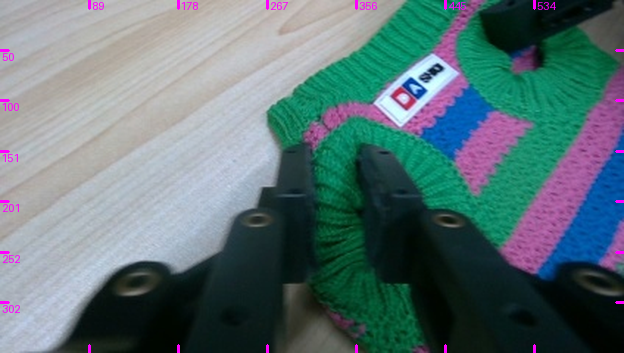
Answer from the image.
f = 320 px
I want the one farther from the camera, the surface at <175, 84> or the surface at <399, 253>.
the surface at <175, 84>

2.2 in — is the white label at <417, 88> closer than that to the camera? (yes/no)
no

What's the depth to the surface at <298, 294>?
3.7 in

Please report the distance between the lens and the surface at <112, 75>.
4.9 in

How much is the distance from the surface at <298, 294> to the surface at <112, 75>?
4.3 in

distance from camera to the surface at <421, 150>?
4.2 in

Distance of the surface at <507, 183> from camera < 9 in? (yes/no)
yes

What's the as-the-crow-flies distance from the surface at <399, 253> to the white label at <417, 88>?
2.8 in

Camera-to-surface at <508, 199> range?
4.0 in

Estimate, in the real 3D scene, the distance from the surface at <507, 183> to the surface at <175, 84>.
4.9 in

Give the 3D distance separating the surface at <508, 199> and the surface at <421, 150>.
1.2 in

